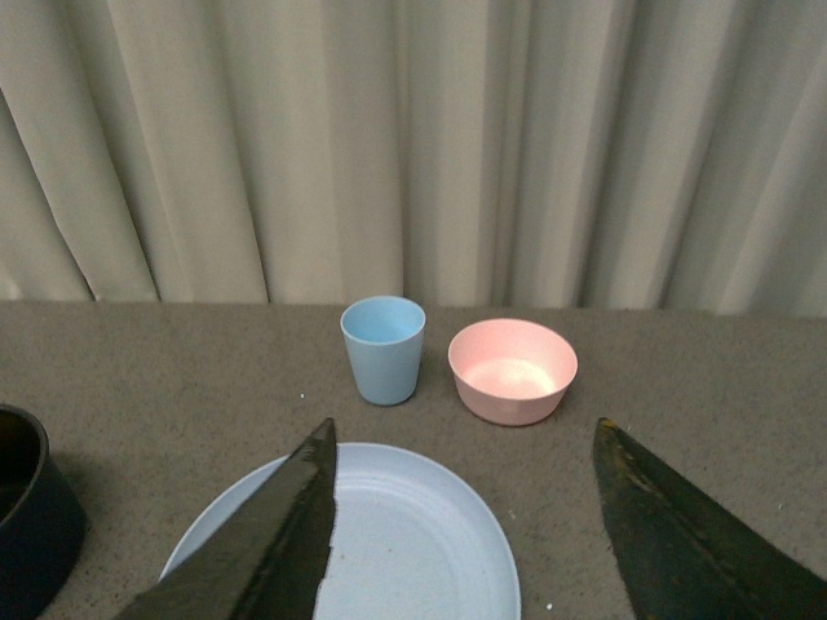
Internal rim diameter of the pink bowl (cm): 11.4
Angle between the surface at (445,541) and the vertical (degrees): 76
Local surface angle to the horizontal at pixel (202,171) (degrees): 88
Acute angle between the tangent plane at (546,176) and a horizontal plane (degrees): 89
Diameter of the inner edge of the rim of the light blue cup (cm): 7.0
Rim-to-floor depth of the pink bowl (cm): 4.5
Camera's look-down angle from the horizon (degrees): 32
